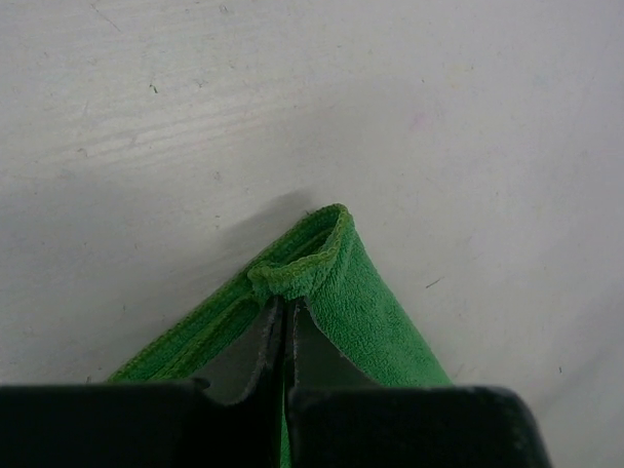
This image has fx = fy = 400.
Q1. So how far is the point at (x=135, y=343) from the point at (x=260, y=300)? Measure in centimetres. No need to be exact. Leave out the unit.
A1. 5

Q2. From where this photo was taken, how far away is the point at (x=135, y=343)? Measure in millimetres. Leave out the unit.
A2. 144

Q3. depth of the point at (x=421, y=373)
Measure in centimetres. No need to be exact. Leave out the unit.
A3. 19

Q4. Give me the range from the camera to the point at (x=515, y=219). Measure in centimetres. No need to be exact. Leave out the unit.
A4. 24

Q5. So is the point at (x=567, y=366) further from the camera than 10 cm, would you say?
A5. yes

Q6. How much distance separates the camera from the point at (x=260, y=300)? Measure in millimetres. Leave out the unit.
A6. 157

